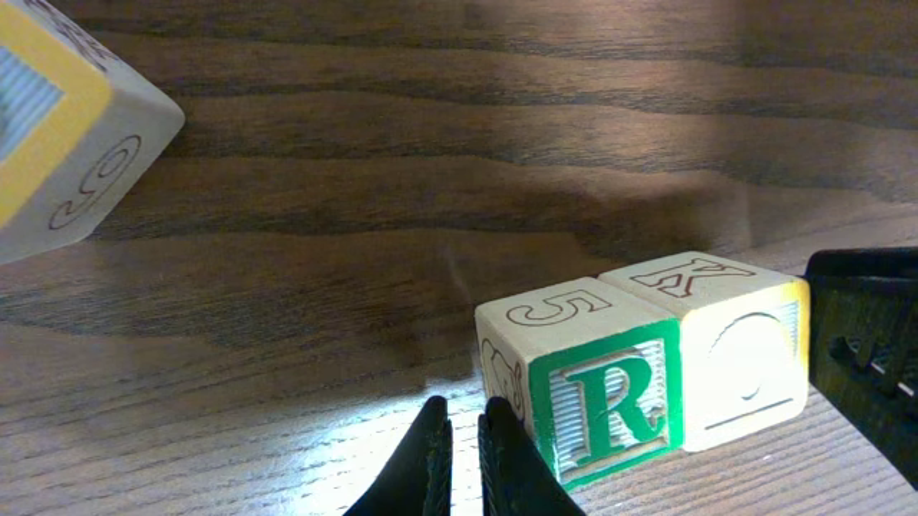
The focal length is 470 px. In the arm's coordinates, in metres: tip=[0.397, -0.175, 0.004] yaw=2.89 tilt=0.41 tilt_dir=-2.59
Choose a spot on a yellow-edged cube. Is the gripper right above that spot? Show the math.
Yellow-edged cube: at (59, 129)
Going straight down, the gripper lands at: (443, 399)
Offset right in the picture ~ -0.053 m
Offset up in the picture ~ 0.054 m
Picture right, in the arm's axes = (cos(yaw), sin(yaw)) = (cos(2.89), sin(2.89)) = (-0.969, 0.249)
Picture up, in the arm's axes = (-sin(yaw), cos(yaw)) = (-0.249, -0.969)
Move = offset right * picture right + offset up * picture up = -0.053 * (-0.969, 0.249) + 0.054 * (-0.249, -0.969) = (0.038, -0.066) m
Goal = tip + move = (0.397, -0.175) + (0.038, -0.066) = (0.435, -0.241) m
Distance to move = sqrt(0.038**2 + (-0.066)**2) = 0.076 m
Lined up (within 0.02 m)? 0.076 >= 0.02, so no
